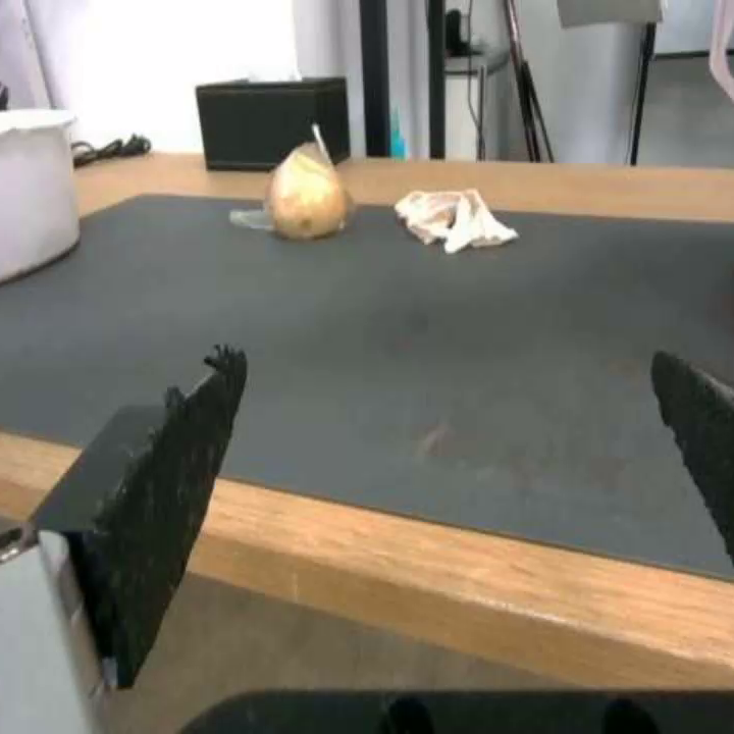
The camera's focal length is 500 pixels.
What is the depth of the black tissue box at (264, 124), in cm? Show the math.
Actual size ~ 23.6 cm
Opposite edges: (201, 127), (348, 122)
Size in pixels = sqrt((348 - 201)**2 + (127 - 122)**2) = 147 px
Depth = focal length * actual size / size in pixels = 500 * 23.6 / 147 = 80.3 cm
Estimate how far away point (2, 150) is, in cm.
41.0
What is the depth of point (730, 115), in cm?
235.2
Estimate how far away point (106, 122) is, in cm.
104.6
